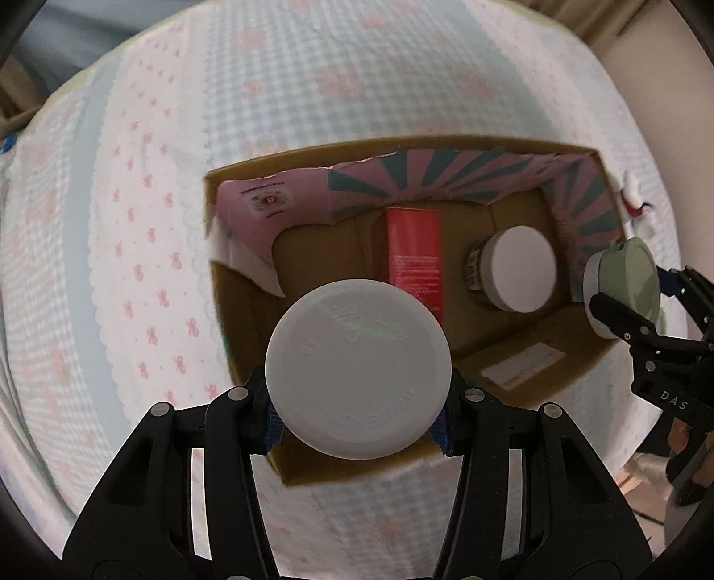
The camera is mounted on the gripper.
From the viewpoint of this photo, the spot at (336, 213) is 21.6 centimeters away.
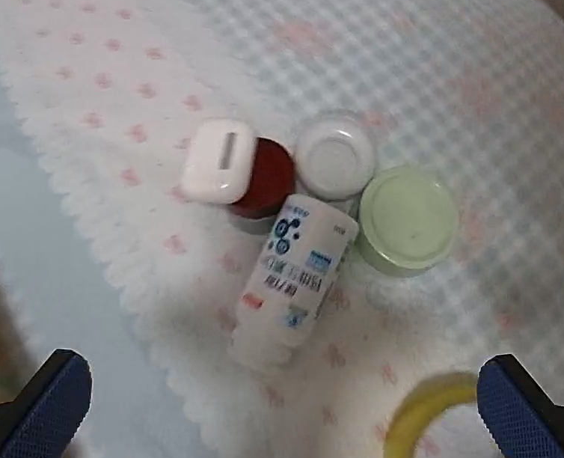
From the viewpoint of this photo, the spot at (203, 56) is 37.5 centimeters away.
